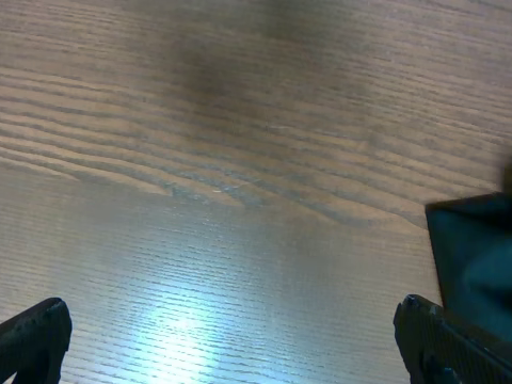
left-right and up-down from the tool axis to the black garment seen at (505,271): Right 196mm and down 88mm
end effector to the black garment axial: 127mm
